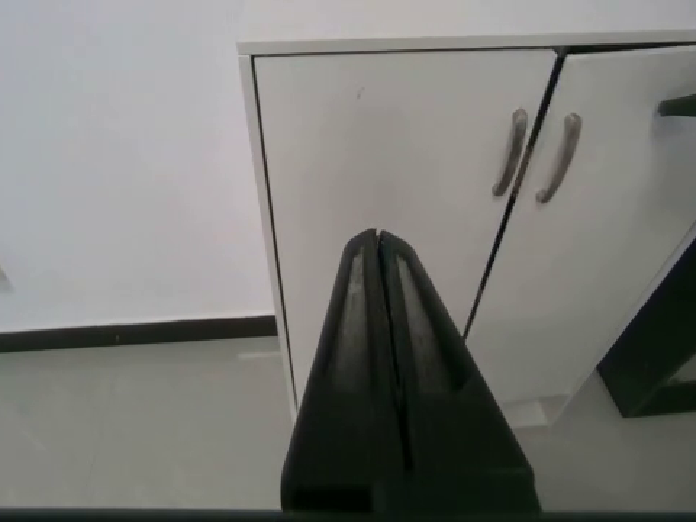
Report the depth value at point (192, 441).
33.2 in.
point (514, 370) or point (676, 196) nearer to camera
The nearer one is point (676, 196).
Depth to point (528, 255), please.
I'd estimate 20.6 in.
